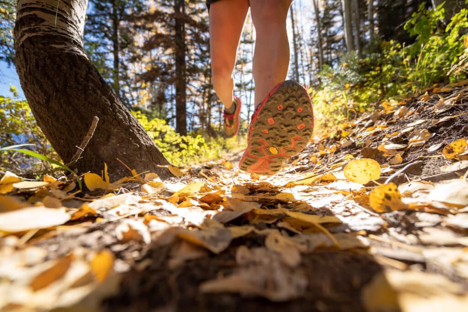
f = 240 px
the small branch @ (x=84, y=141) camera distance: 419 mm.
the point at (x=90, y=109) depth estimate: 481 mm.
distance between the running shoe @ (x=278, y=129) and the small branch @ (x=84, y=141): 353 mm.
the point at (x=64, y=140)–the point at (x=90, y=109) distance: 79 mm.
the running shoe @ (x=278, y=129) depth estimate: 470 mm.
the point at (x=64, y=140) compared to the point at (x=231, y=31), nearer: The point at (x=64, y=140).
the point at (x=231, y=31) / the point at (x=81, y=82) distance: 375 mm.
